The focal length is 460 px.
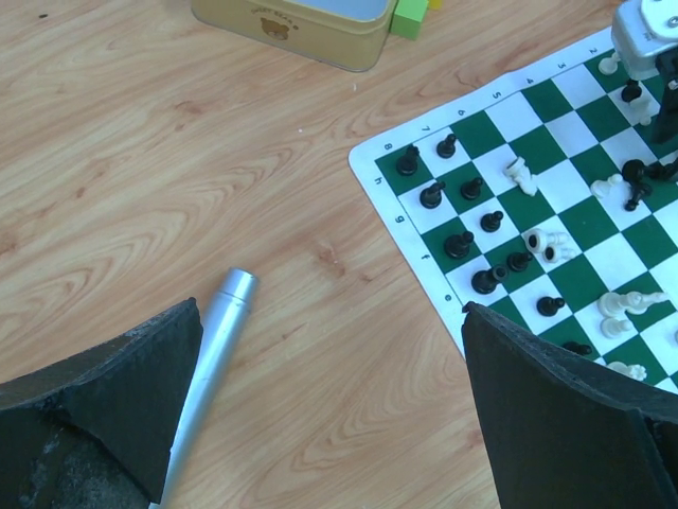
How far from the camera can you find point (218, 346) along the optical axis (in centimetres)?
31.3

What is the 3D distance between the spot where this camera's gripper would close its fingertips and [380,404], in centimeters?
20.8

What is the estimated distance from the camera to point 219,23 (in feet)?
1.35

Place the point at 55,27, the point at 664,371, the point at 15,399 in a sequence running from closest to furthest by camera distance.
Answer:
the point at 15,399
the point at 664,371
the point at 55,27

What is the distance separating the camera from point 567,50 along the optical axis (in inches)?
16.76

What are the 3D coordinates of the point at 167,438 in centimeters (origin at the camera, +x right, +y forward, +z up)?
(-4.5, 11.9, -4.8)

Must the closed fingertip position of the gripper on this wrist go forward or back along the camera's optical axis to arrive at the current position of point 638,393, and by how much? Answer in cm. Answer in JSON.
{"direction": "back", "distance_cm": 6.9}

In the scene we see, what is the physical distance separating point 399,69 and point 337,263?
0.622 feet

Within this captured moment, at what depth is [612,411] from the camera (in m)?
0.07

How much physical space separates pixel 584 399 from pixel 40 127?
444mm

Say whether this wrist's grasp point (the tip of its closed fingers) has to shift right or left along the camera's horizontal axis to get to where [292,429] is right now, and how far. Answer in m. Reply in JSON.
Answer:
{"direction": "left", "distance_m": 0.031}

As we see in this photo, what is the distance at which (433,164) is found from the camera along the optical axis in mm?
387

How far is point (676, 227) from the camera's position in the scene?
0.38m

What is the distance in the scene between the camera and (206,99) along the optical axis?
39.7 centimetres

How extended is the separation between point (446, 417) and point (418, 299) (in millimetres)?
88

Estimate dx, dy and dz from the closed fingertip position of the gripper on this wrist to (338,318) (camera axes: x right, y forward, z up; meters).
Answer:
(0.002, 0.200, -0.030)

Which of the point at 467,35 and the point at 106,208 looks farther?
the point at 467,35

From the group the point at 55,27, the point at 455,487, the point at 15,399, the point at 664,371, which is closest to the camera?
the point at 15,399

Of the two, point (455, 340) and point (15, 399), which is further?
point (455, 340)

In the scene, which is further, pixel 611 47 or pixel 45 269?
pixel 611 47

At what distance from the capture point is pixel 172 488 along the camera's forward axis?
11.75 inches

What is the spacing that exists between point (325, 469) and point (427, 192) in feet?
0.71

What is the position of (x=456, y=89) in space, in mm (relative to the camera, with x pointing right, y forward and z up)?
(104, 410, 147)

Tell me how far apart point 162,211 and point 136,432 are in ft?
0.96

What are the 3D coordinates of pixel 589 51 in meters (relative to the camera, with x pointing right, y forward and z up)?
(0.233, 0.426, 0.189)

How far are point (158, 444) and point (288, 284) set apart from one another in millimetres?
243

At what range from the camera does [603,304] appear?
0.35 metres
